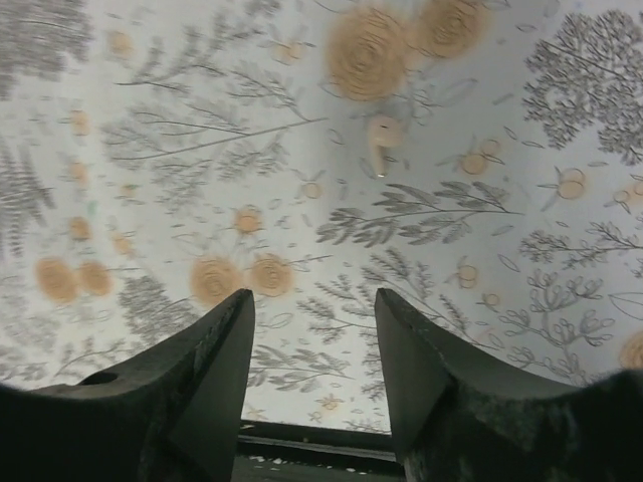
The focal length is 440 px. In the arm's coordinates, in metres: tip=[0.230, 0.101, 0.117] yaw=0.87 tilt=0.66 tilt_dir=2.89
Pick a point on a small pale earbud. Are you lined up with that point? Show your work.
Small pale earbud: pixel (385, 128)
Going straight down, the gripper lands at: (378, 226)
Gap right in the image ≈ 0.002 m
Gap up in the image ≈ 0.054 m
Image right, in the arm's axes = (cos(yaw), sin(yaw)) = (cos(0.87), sin(0.87)) = (0.645, 0.764)
Image up, in the arm's axes = (-sin(yaw), cos(yaw)) = (-0.764, 0.645)
Move = gap right × image right + gap up × image up = 0.002 × (0.645, 0.764) + 0.054 × (-0.764, 0.645) = (-0.040, 0.036) m
Goal = tip + move = (0.230, 0.101) + (-0.040, 0.036) = (0.190, 0.137) m
Distance to move = √((-0.040)² + 0.036²) = 0.054 m
Lined up (within 0.02 m)? 0.054 ≥ 0.02, so no
